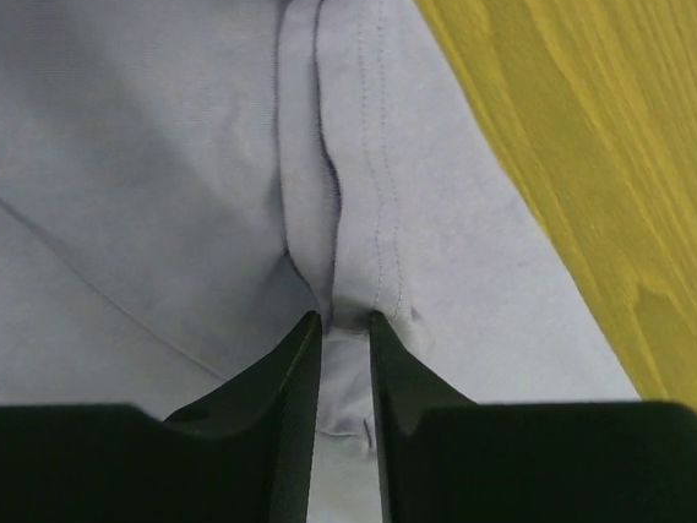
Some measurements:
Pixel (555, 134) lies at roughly 0.193m from the camera.
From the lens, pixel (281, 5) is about 0.144m away.
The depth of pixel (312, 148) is 0.145m.
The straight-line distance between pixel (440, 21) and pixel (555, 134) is 0.067m.
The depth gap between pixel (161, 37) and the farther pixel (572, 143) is 0.061m.
